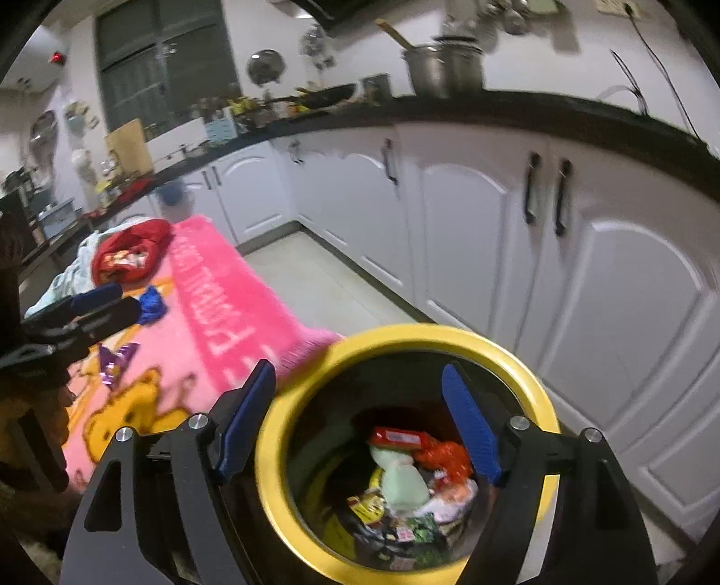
> Which one is deeper in the image, pixel (x=497, y=325) or pixel (x=544, y=143)?
Pixel (x=497, y=325)
> Give an estimate of the distance between pixel (x=353, y=208) and pixel (x=503, y=417).
99.7 centimetres
> What's the camera's distance to pixel (x=353, y=208)?
100.8 centimetres
> I wonder if pixel (x=346, y=279) is further away from the camera than pixel (x=503, y=417). Reply YES or NO.
YES
> From the camera's point of view, which is nearer: pixel (x=477, y=339) or pixel (x=178, y=111)?
Pixel (x=477, y=339)
